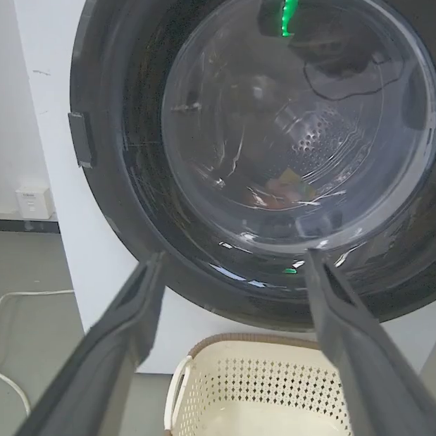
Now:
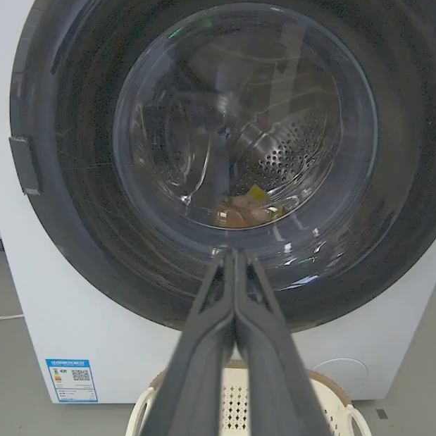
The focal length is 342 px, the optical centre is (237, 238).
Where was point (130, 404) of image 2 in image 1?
[168, 375]
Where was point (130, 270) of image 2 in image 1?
[175, 243]
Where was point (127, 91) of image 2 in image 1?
[177, 70]
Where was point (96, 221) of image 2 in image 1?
[145, 195]
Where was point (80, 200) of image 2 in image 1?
[131, 175]
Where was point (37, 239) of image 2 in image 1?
[89, 213]
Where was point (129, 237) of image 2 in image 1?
[174, 211]
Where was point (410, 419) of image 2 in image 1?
out of view
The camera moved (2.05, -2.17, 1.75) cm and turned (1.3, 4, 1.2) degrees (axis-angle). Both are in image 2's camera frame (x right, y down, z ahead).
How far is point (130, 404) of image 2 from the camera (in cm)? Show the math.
Same point in image 1: (168, 375)
Lens distortion: small
Corrected for the turn = (168, 375) rotated by (-1.3, -4, -1.2) degrees = (145, 388)
Parallax in y = 388 - 404 = -16 px
Pixels from centre = 388 - 238 = 150 px
Depth = (focal length * move down - pixels from centre * move ahead) / parallax = (342 * (-2.17) - 150 * 1.75) / (-16) = (-742.14 - 262.5) / (-16) = -1004.64 / (-16) = 62.8 cm
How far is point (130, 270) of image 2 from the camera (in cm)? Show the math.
Same point in image 1: (175, 243)
Lens distortion: small
Corrected for the turn = (175, 243) rotated by (-1.3, -4, -1.2) degrees = (150, 252)
Parallax in x = 150 - 130 = 20 px
Pixels from centre = 150 - 237 = -87 px
Depth = (focal length * move right - pixels from centre * move ahead) / parallax = (342 * 2.05 - (-87) * 1.75) / 20 = (701.1 - (-152.25)) / 20 = 853.35 / 20 = 42.7 cm
